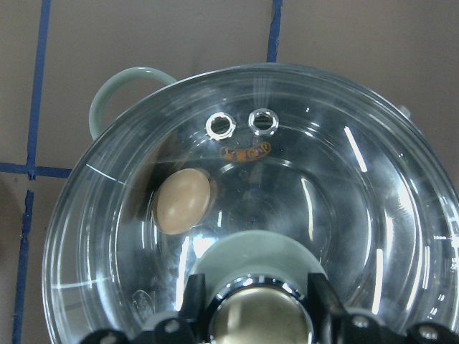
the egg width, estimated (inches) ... 1.6
